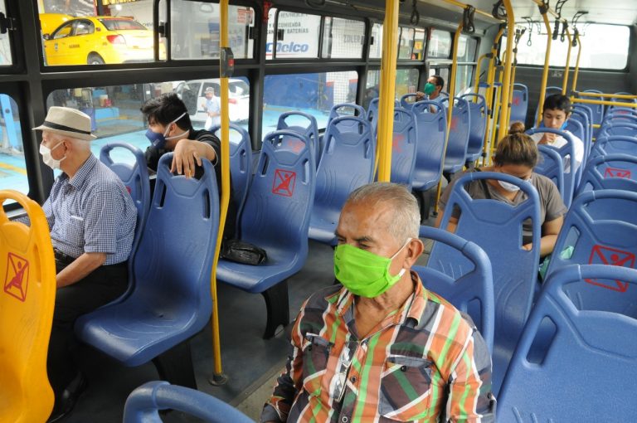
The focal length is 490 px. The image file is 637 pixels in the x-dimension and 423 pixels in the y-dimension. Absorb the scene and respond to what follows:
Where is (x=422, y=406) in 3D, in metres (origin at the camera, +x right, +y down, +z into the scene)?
(0.27, 0.50, 1.24)

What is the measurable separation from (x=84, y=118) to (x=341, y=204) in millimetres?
2199

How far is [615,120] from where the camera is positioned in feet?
19.4

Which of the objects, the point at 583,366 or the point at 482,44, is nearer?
the point at 583,366

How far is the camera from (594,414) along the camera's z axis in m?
1.27

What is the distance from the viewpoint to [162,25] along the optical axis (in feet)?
12.2

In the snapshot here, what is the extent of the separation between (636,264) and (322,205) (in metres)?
2.50

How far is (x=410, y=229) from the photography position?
4.52 feet

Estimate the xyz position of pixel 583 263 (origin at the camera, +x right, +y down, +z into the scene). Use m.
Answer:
(1.18, 0.23, 2.16)

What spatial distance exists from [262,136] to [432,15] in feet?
13.8

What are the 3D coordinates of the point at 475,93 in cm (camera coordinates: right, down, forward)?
(228, -171, 703)

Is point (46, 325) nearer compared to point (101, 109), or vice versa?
point (46, 325)

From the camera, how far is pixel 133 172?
10.6 feet

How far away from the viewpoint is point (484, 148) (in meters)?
5.54

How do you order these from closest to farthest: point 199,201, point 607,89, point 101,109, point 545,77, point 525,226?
point 199,201
point 525,226
point 101,109
point 545,77
point 607,89

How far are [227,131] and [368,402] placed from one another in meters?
1.46

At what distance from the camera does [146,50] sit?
12.0ft

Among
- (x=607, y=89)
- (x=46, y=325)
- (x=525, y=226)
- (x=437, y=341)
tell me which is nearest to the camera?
(x=437, y=341)

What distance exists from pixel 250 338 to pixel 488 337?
1862 mm

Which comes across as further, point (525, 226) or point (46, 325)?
point (525, 226)

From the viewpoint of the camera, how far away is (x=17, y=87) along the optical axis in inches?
114

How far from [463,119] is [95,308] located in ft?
17.1

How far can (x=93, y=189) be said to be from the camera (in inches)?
92.7
